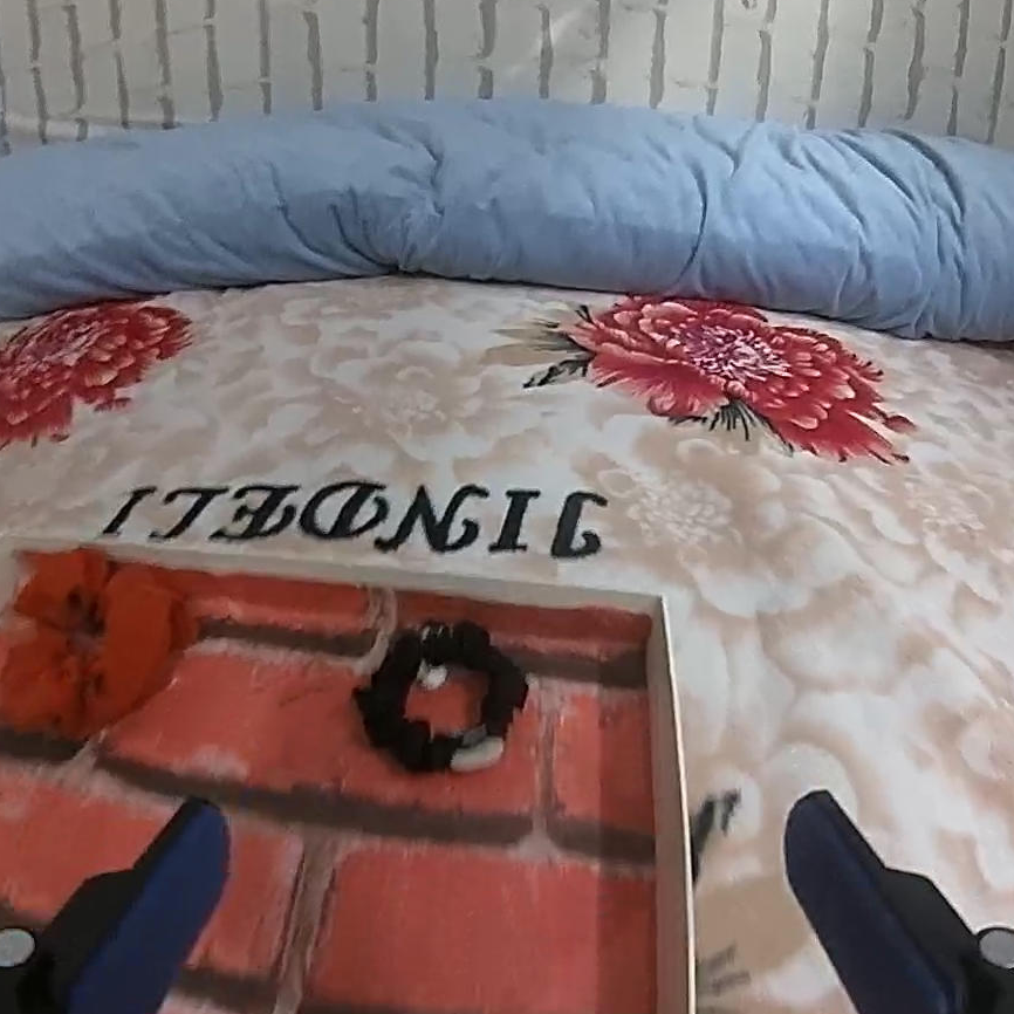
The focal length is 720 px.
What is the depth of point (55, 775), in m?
0.249
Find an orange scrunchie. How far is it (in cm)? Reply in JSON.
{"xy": [107, 623], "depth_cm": 27.2}
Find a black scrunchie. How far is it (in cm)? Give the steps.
Position in the image: (458, 644)
Edges: (398, 762), (490, 640)
Size in the image = sqrt((490 - 398)^2 + (762 - 640)^2) = 153 px
Real size ≈ 6.2 cm
Depth = focal length * real size / size in the image = 720 * 6.2 / 153 = 29.2 cm
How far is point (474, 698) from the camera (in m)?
0.293
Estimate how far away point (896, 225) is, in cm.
56.6
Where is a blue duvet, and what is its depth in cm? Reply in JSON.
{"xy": [862, 227], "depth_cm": 56.9}
